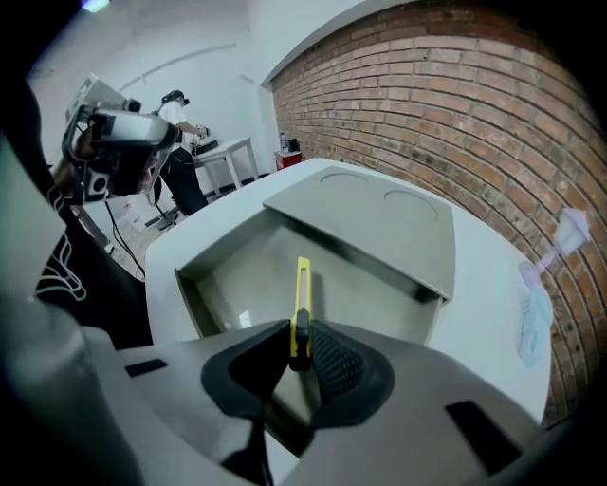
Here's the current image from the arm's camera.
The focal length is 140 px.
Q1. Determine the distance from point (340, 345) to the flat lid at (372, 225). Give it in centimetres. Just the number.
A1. 11.6

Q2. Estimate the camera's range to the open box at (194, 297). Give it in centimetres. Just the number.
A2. 12.8

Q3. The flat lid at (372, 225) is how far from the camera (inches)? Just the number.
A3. 5.5

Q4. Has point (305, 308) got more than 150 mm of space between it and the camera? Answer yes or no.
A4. no

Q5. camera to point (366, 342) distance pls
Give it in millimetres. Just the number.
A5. 65

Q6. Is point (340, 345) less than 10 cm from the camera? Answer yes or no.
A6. yes

